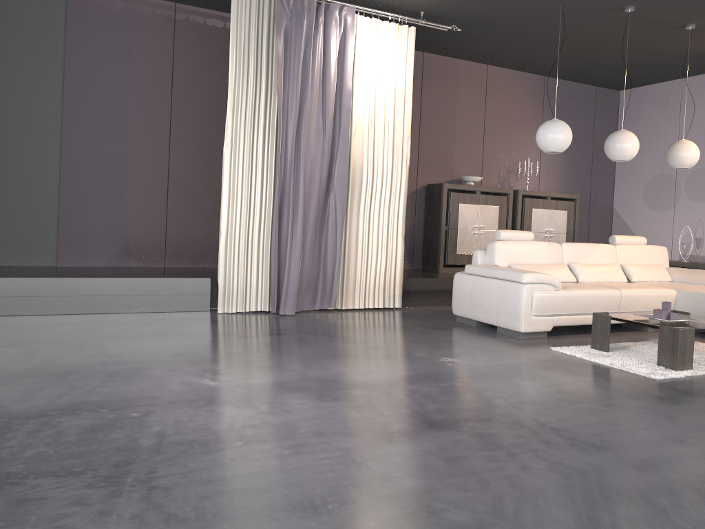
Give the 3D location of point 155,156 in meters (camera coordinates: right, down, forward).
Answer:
(-2.00, -0.79, 6.18)

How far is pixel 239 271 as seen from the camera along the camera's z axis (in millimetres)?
5449

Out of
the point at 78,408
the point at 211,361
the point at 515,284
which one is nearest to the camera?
the point at 78,408

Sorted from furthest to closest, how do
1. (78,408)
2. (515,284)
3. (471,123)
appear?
(471,123), (515,284), (78,408)

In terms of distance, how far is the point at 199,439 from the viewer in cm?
236

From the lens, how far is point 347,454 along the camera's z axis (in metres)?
2.28

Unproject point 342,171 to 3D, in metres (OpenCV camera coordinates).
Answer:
(-0.09, -0.59, 5.68)

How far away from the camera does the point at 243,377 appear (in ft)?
10.8

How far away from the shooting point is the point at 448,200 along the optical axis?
7363 mm

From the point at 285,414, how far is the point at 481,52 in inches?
232

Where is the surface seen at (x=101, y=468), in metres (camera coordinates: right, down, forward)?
(-0.85, 0.79, 2.06)

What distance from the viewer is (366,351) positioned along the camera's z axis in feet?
13.5

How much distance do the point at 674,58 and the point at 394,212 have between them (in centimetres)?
408

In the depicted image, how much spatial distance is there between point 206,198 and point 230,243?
123 centimetres

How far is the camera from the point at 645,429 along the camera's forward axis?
2744 millimetres

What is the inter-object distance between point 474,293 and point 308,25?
280 cm

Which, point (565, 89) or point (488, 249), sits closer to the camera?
point (488, 249)

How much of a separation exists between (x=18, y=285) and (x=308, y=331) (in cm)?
231

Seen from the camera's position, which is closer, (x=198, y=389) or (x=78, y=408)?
(x=78, y=408)

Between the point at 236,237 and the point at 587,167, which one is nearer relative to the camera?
the point at 236,237

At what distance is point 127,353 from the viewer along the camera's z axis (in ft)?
12.2

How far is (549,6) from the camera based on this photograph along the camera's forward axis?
5.81 m

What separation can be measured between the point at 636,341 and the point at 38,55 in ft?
19.3
